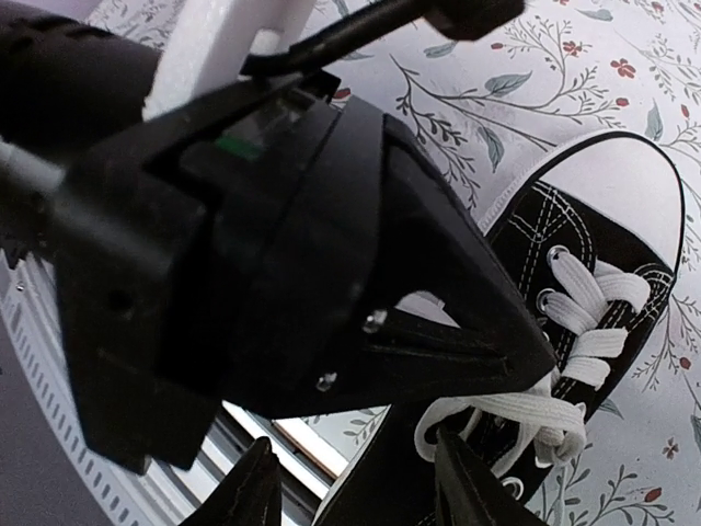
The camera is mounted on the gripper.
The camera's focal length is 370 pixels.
**Which is the more distant of the spot at pixel 268,448 and the spot at pixel 310,355? Tell me briefly.**
The spot at pixel 268,448, I'd say.

**the spot at pixel 528,423 further than 0.2 metres from cam**
Nope.

**The spot at pixel 260,466 to the spot at pixel 225,425, how far? Tell me briefly.**
About 0.124 metres.

**Tell me the distance between the spot at pixel 310,355 and the spot at pixel 531,63. Tell me briefly.**
They're about 0.222 metres apart.

**Range to the spot at pixel 260,466? Tell me briefly.**
0.076 metres.

**Give me the range from the camera to the spot at pixel 225,425. Tell me briefly.**
Estimated at 0.183 metres.

**How far from the camera would you say the spot at pixel 408,34 is? Tell me briefly.**
Approximately 0.204 metres.

**From the spot at pixel 268,448, how far is the spot at pixel 408,34? Tell me briefly.**
Roughly 0.231 metres in a straight line.

